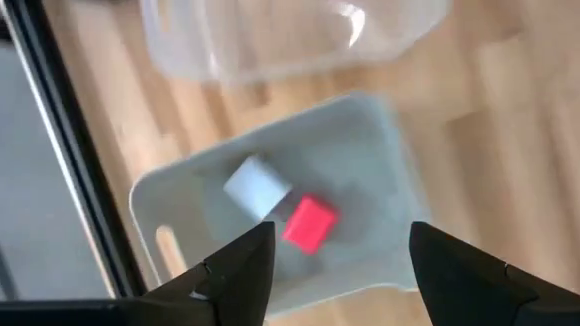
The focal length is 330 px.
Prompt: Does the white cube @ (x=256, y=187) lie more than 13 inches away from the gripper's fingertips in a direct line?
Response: no

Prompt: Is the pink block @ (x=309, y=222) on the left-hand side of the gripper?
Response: yes

